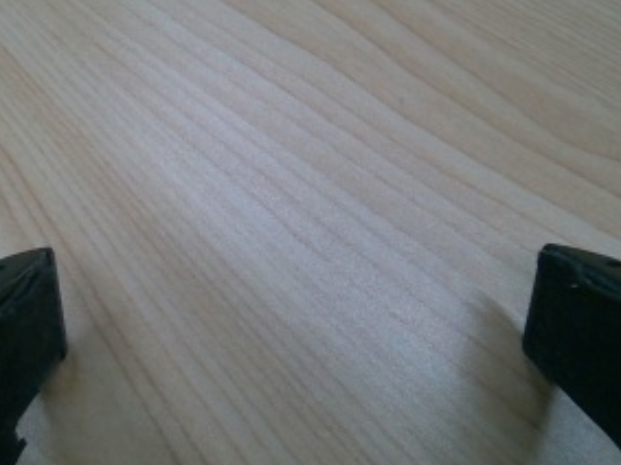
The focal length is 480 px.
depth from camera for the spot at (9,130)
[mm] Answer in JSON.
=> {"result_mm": 112}
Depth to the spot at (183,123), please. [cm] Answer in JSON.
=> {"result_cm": 11.8}
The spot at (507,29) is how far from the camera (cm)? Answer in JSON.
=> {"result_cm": 14.6}
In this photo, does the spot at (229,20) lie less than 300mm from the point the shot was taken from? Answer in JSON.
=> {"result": true}
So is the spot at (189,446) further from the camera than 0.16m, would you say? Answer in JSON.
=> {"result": false}
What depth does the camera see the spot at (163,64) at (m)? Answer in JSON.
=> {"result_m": 0.126}
